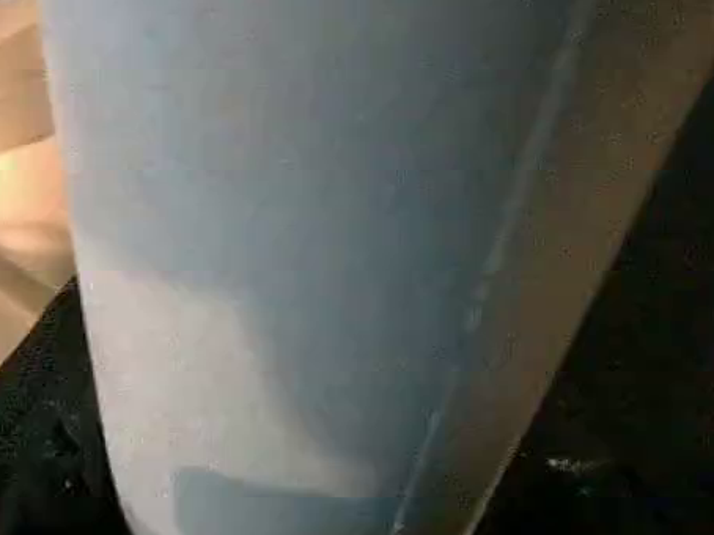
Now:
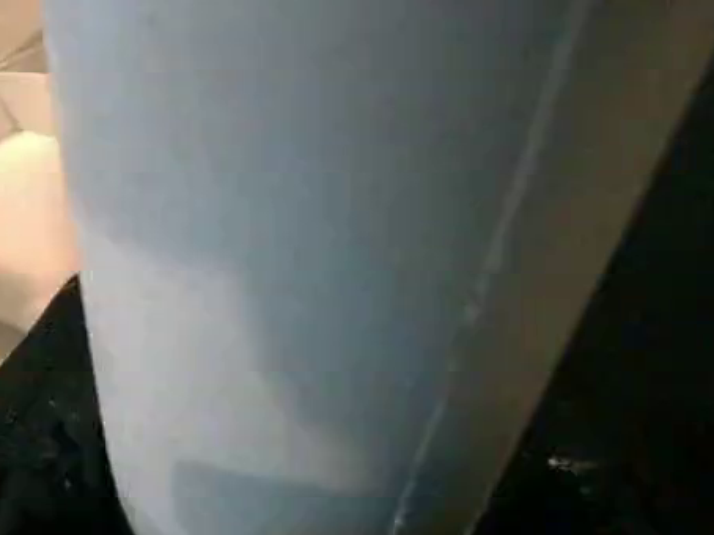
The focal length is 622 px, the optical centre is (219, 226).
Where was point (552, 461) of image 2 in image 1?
on the gripper
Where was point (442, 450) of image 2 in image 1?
on the gripper
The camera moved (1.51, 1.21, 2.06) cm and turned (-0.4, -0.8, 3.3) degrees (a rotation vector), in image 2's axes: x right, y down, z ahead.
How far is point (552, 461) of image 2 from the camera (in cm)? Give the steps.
In image 1: it moves with the camera, so can't triangulate
Depth ~ 6.4 cm
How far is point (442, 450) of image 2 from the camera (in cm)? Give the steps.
In image 1: it moves with the camera, so can't triangulate
Depth ~ 5.8 cm
